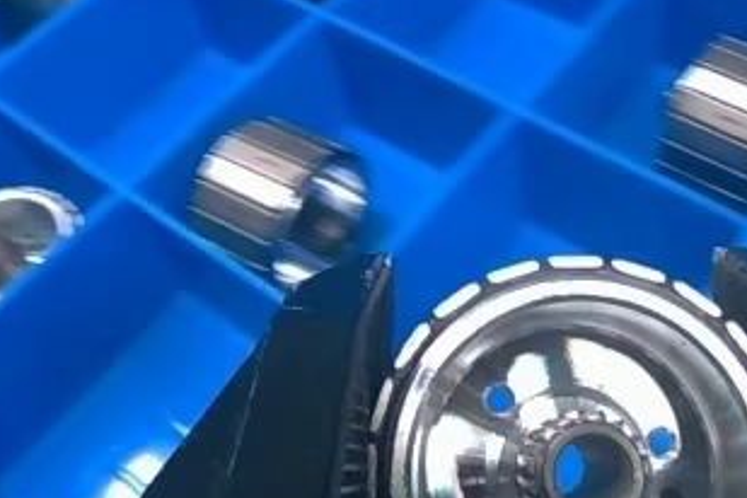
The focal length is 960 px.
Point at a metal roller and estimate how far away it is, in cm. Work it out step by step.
Pixel: (281, 192)
Edges: (209, 152), (353, 241)
Span in pixels = √((353 - 209)² + (241 - 152)²) = 169 px
True span ≈ 3.7 cm
Distance from the camera = focal length × true span / span in pixels = 960 × 3.7 / 169 = 21.0 cm
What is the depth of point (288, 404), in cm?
7.3
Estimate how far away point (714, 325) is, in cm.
8.5
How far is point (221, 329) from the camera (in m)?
0.21
